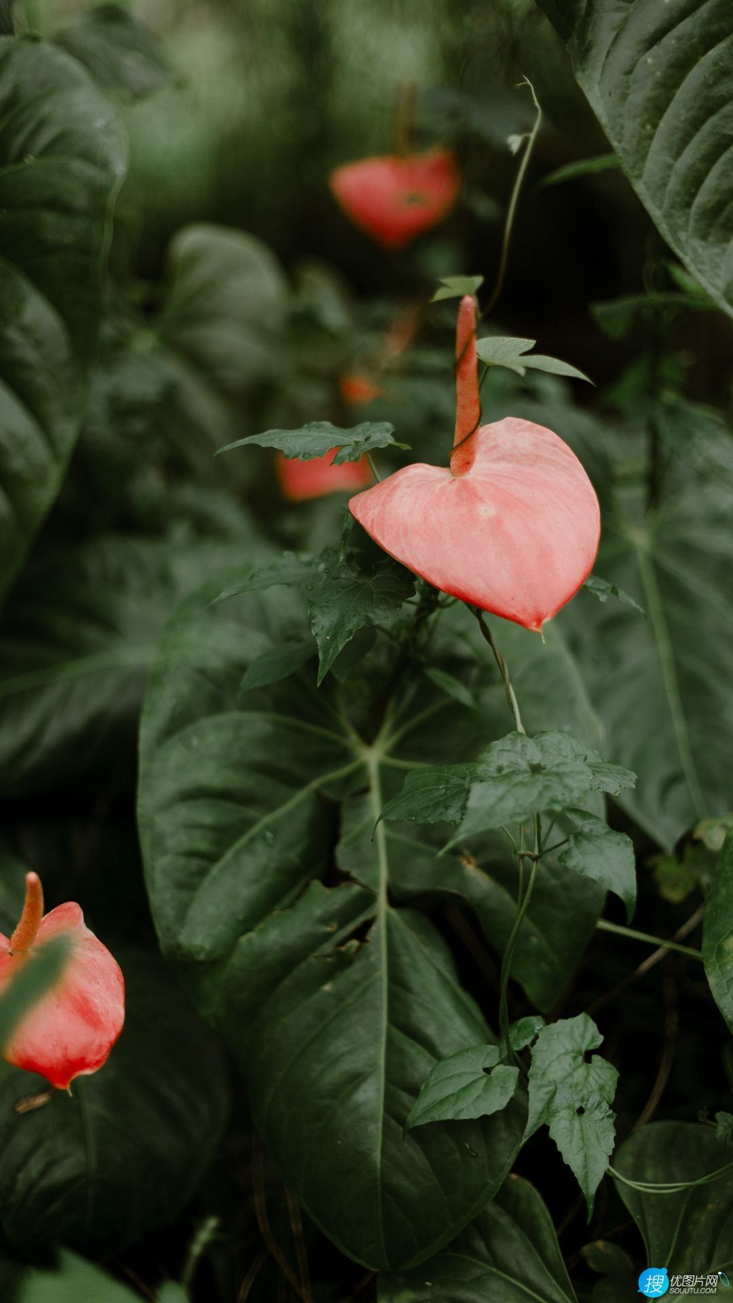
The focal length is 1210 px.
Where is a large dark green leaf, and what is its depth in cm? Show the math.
Pixel: (317, 947)
Edges: (233, 572), (400, 1260)
Span in the image = sqrt((400 - 233)^2 + (1260 - 572)^2) = 708 px
True span: about 26.7 cm
Distance from the camera = focal length * true span / span in the image = 1210 * 26.7 / 708 = 45.6 cm
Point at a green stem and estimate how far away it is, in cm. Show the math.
Pixel: (516, 202)
Edges: (486, 314), (531, 82)
Span in the image = sqrt((531 - 486)^2 + (314 - 82)^2) = 236 px
True span: about 9.0 cm
Distance from the camera = focal length * true span / span in the image = 1210 * 9.0 / 236 = 46.1 cm
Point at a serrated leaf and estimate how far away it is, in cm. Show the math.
Pixel: (574, 1097)
Edges: (561, 1019), (590, 1215)
Span in the image = sqrt((590 - 561)^2 + (1215 - 1019)^2) = 198 px
True span: about 6.4 cm
Distance from the camera = focal length * true span / span in the image = 1210 * 6.4 / 198 = 39.1 cm
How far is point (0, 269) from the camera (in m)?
0.549
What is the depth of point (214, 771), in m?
0.477
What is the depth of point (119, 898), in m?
0.611
